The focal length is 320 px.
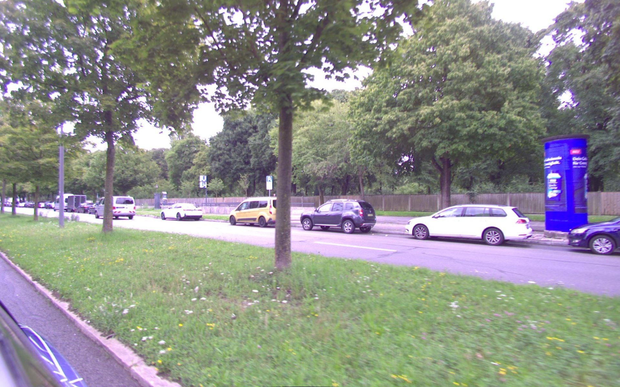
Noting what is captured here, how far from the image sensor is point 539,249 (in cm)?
1065

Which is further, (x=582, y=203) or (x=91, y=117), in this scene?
(x=582, y=203)

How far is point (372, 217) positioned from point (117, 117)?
11.6 metres

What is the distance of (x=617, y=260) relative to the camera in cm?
834

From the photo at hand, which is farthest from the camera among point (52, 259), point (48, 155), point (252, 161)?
point (252, 161)

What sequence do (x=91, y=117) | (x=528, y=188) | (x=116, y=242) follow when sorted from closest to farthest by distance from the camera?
(x=116, y=242)
(x=91, y=117)
(x=528, y=188)

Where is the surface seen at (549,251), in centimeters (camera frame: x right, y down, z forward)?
(761, 177, 1003)

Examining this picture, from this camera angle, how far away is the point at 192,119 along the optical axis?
6.83 meters

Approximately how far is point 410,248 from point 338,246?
2.30 m

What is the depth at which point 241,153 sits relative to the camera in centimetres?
5821

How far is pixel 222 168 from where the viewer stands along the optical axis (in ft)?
195

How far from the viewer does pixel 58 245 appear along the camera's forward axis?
881 centimetres

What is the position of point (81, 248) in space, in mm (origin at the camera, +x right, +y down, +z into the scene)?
(-5590, 1366, 8069)

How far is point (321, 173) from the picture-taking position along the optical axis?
102ft

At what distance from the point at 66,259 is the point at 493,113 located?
59.4 feet

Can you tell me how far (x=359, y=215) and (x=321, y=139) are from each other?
23502 millimetres

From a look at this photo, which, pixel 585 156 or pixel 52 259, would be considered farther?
pixel 585 156

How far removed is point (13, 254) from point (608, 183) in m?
37.1

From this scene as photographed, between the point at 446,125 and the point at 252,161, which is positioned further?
the point at 252,161

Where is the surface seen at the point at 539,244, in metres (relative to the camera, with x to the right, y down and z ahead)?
(8.60, 1.88, 11.80)

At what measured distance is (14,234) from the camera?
1207 centimetres

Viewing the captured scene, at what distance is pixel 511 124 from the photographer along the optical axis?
51.9ft

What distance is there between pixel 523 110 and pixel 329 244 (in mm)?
13569
